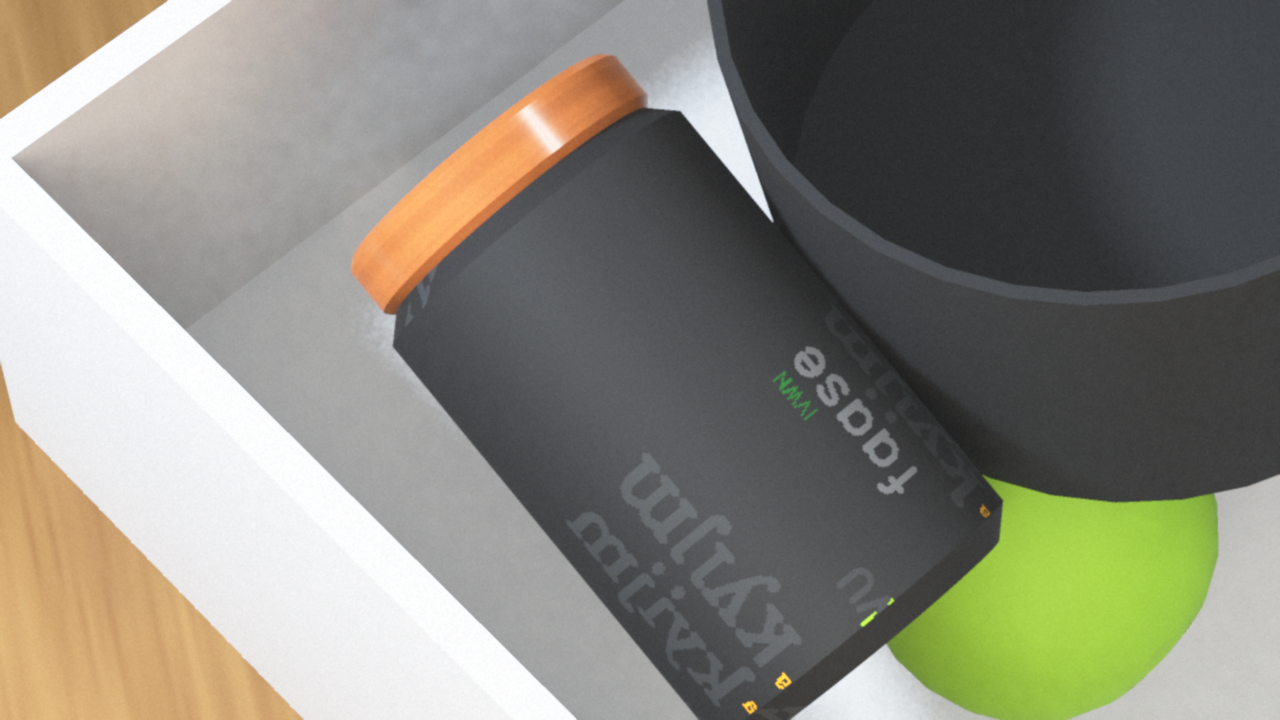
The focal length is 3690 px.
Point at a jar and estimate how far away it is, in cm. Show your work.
Position in the image: (675, 396)
Endpoints: (465, 144), (881, 647)
Apparent size = √((881 − 465)² + (647 − 144)²) = 653 px
Real size ≈ 13.4 cm
Distance from the camera = focal length × real size ÷ apparent size = 3690 × 13.4 ÷ 653 = 75.7 cm
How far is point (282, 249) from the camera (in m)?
0.933
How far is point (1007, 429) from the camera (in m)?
0.787
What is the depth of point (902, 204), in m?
0.848
